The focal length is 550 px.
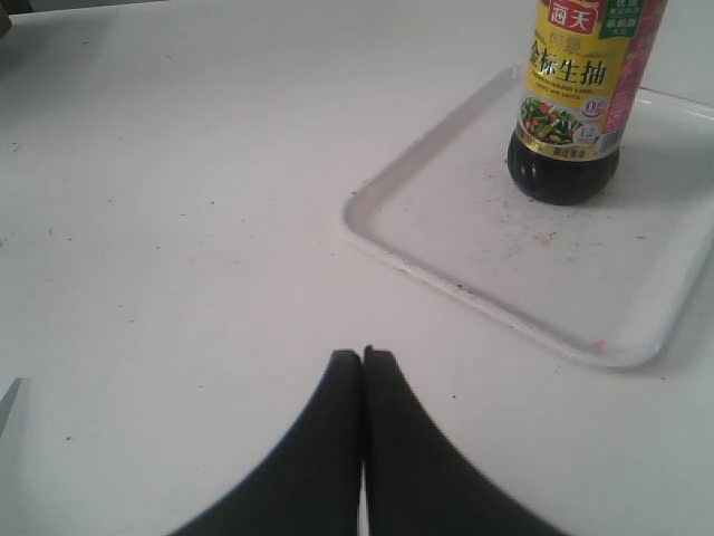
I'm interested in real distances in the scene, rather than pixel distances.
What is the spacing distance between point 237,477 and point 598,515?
148 mm

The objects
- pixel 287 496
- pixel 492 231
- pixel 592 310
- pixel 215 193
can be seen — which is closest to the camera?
pixel 287 496

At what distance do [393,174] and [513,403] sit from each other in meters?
0.178

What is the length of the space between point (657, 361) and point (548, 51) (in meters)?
0.164

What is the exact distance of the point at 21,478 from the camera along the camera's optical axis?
24.2cm

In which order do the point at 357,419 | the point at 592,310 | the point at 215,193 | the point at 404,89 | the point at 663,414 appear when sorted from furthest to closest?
1. the point at 404,89
2. the point at 215,193
3. the point at 592,310
4. the point at 663,414
5. the point at 357,419

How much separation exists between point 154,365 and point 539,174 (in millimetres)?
244

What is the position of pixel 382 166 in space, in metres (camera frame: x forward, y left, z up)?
(0.394, -0.019, 0.055)

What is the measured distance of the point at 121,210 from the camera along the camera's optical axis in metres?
0.374

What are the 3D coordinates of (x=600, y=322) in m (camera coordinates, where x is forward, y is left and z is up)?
(0.285, -0.126, -0.041)

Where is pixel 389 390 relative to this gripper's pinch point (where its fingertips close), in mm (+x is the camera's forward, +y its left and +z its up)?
(-23, -4, 6)

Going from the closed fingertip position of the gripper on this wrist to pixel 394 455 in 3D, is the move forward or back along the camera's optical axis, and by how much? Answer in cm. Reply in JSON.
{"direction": "back", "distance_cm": 4.3}

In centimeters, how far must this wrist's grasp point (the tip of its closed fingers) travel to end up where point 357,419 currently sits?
3.2

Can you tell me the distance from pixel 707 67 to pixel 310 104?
12.99 inches

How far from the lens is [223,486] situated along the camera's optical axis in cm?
23.4

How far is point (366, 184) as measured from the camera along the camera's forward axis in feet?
1.193

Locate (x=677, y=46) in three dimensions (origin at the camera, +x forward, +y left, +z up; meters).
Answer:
(0.484, -0.281, 0.172)

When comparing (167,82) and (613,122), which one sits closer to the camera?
(613,122)

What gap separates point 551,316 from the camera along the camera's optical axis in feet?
0.949

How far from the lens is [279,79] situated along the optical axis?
1.632 feet

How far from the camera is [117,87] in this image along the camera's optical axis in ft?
1.654

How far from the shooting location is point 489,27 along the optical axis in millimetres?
542

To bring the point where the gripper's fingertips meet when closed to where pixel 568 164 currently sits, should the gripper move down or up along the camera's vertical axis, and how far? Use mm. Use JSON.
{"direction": "up", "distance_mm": 78}

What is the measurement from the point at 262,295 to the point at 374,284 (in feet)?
0.209

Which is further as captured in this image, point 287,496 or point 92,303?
point 92,303

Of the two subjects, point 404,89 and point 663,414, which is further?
point 404,89

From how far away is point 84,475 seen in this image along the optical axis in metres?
0.242
